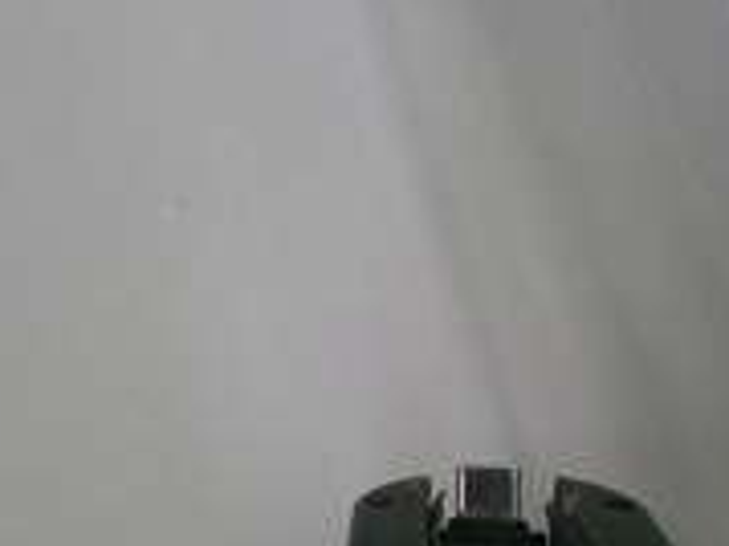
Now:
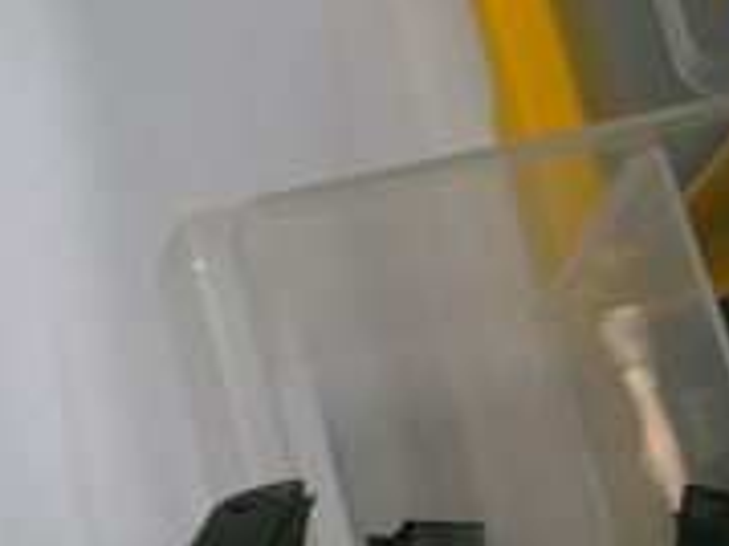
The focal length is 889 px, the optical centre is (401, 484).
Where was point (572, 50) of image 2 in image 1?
out of view
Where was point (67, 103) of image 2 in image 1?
out of view
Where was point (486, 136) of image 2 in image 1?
out of view
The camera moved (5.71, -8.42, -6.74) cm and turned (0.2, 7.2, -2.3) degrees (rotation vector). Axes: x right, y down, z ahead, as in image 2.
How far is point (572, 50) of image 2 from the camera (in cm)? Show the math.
Same point in image 1: out of view, so can't triangulate
Depth ≈ 22.5 cm
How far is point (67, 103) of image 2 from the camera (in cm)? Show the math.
Same point in image 1: out of view, so can't triangulate
Depth ≈ 23.7 cm
